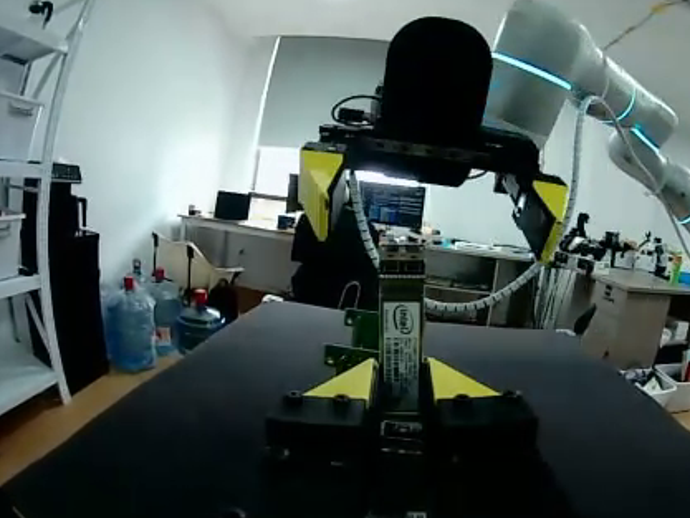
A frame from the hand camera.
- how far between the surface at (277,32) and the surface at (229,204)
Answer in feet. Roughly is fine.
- I'd say 6 feet.
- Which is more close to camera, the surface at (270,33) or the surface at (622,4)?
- the surface at (622,4)
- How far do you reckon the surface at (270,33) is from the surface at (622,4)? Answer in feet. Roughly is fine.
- Approximately 10 feet.
